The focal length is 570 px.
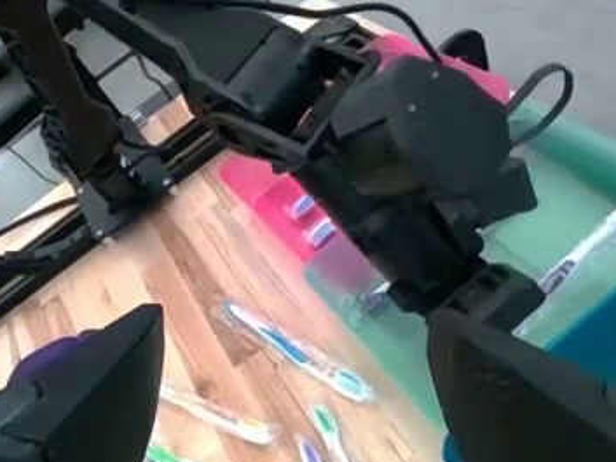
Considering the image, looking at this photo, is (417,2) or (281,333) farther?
(417,2)

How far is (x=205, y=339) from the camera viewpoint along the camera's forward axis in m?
0.570

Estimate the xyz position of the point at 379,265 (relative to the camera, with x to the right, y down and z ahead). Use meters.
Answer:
(0.045, 0.023, 0.375)

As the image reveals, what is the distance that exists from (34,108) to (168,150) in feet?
1.183

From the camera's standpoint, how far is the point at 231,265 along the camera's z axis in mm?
617

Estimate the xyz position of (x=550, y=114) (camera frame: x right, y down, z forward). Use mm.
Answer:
(204, -99, 507)

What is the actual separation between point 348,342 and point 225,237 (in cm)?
20.6

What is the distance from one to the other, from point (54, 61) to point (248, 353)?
328mm

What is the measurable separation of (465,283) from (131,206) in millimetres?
479

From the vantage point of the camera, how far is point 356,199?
0.347 m

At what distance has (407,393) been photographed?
468mm

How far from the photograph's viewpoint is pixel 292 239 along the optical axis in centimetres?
60.2

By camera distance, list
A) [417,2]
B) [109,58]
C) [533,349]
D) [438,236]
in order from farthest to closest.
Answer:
[109,58] → [417,2] → [438,236] → [533,349]

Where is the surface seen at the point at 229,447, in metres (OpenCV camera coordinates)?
(-0.070, 0.190, 0.491)

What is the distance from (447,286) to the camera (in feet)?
1.198

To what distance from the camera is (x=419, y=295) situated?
0.374m

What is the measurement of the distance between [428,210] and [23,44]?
1.196 ft

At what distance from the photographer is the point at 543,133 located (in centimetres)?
53.6

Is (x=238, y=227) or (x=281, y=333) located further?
(x=238, y=227)

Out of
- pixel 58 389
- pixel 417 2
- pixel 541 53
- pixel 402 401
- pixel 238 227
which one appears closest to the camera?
pixel 58 389

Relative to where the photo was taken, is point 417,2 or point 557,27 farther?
point 417,2

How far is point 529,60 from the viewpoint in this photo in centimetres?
186.3

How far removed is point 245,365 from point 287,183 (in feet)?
0.721
